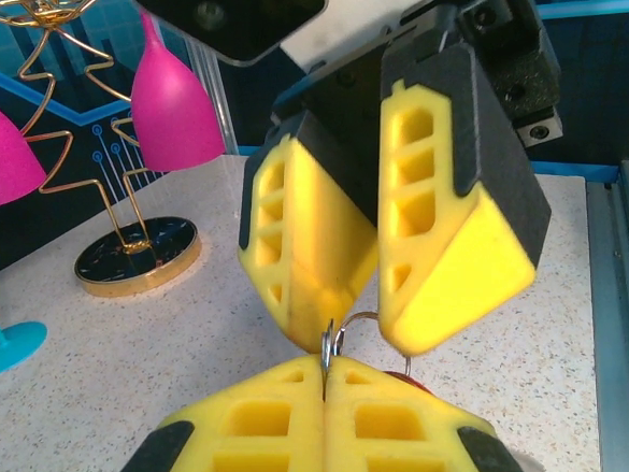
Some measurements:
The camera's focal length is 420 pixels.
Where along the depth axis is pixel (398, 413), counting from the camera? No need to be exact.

Approximately 7 cm.

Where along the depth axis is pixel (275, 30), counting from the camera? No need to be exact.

Approximately 12 cm.

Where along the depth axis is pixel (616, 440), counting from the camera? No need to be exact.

Approximately 27 cm.

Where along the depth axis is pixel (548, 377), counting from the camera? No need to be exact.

Approximately 31 cm.

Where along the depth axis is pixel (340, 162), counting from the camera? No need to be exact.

Approximately 15 cm.

